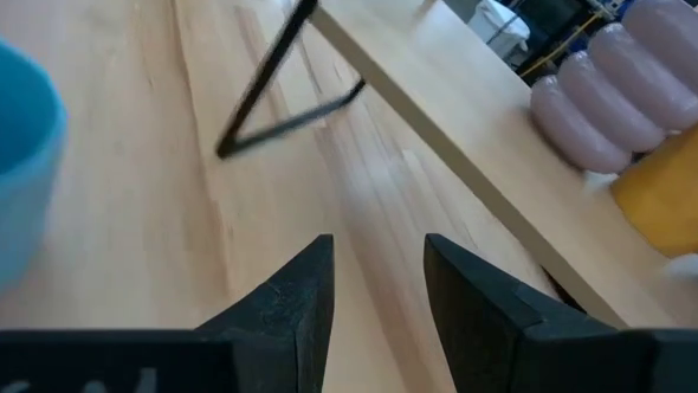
<question>Locate the blue mug relative to the gripper fingertips. Express the answer as x, y, z in millimetres on the camera axes x forward, y left, z up.</question>
<answer>(55, 153, 51)</answer>
